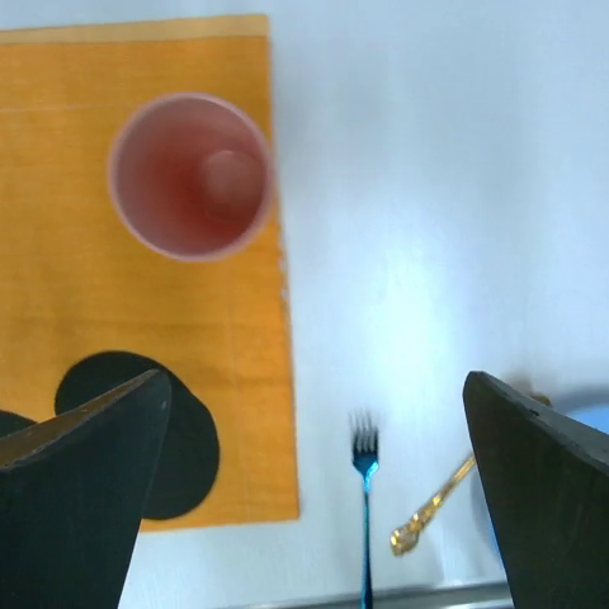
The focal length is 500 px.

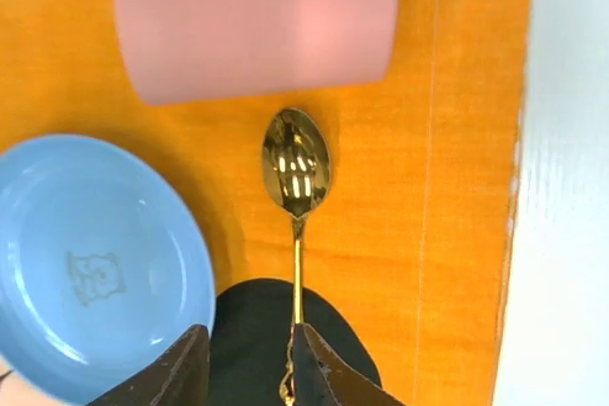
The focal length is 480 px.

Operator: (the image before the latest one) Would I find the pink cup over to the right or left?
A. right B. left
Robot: B.
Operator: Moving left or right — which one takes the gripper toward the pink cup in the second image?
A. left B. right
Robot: A.
